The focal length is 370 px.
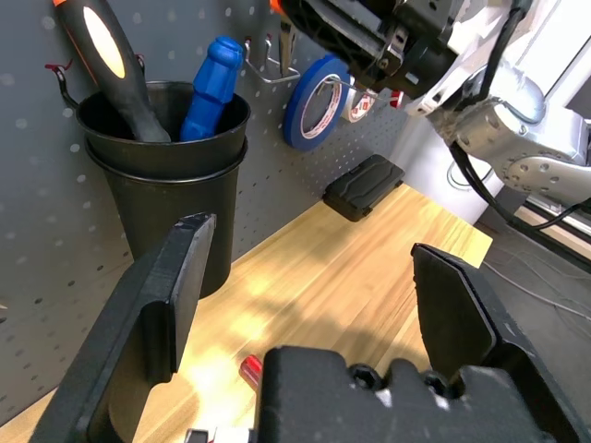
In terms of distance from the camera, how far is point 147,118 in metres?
0.197

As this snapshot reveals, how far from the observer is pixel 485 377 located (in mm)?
66

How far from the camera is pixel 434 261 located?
0.358ft

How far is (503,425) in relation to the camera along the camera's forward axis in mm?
58

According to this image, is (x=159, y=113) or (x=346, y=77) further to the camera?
(x=346, y=77)

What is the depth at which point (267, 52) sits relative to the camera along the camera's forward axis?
32.1 cm

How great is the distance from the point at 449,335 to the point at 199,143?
0.420 feet

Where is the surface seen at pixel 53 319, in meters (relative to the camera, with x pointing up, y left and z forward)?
(-0.079, 0.192, 0.293)

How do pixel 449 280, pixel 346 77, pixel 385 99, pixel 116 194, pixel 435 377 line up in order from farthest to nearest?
pixel 385 99 → pixel 346 77 → pixel 116 194 → pixel 449 280 → pixel 435 377

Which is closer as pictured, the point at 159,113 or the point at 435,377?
the point at 435,377

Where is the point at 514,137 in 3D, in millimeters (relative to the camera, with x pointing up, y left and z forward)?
(68, -180, 290)

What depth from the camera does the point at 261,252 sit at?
0.556m

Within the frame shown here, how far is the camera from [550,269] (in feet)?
5.448

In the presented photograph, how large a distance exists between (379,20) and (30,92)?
205mm

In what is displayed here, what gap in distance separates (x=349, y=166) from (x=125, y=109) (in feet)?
1.744

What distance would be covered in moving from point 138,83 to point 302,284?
384 millimetres

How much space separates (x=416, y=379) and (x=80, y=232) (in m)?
0.271

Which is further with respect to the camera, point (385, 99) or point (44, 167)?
point (385, 99)

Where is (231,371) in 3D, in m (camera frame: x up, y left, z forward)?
(-0.168, 0.068, 0.410)

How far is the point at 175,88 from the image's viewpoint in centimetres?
21.7

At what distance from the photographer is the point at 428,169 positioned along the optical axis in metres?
1.017

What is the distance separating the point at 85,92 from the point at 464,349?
234mm

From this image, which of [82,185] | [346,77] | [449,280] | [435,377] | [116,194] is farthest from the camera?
[346,77]
